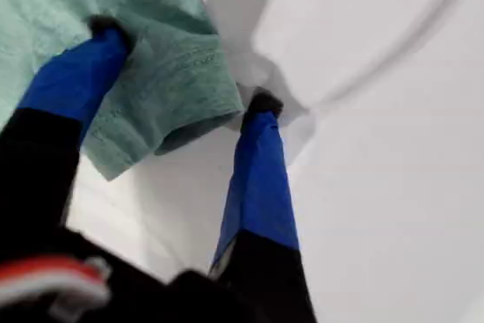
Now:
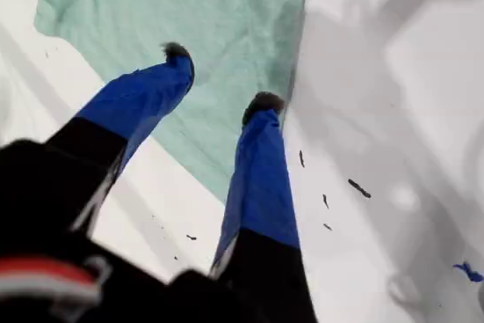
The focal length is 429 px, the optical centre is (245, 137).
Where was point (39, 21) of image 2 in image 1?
out of view
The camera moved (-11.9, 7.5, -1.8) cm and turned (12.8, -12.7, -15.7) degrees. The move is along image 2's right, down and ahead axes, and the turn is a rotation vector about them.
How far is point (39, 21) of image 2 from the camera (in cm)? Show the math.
In image 1: out of view, so can't triangulate
Depth by eye ≈ 41.5 cm
